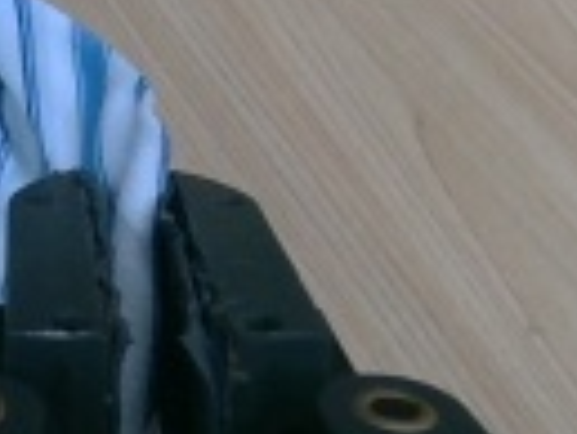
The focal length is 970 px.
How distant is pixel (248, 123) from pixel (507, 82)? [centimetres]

7.1 centimetres

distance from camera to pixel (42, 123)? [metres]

0.091 metres

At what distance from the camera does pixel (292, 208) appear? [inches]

9.3 inches

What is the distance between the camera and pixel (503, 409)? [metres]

0.237 metres

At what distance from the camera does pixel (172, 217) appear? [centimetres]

9.4 centimetres

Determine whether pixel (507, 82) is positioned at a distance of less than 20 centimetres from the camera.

no

